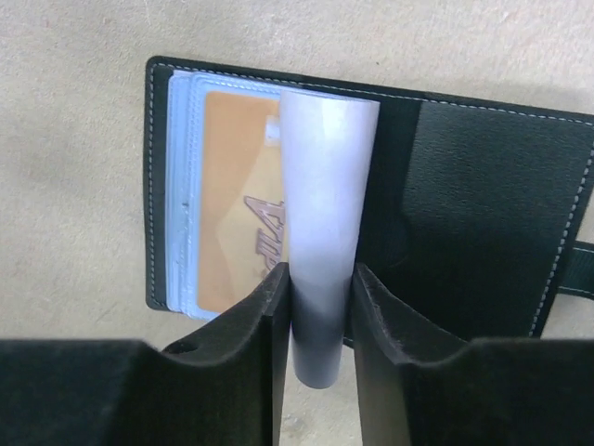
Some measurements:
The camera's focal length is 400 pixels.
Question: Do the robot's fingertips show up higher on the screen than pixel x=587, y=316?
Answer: yes

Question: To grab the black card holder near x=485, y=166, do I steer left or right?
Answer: right

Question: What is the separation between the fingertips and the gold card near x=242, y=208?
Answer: 37 millimeters

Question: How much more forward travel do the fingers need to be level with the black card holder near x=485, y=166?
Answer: 16 millimeters

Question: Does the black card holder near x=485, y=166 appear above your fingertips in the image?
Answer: yes

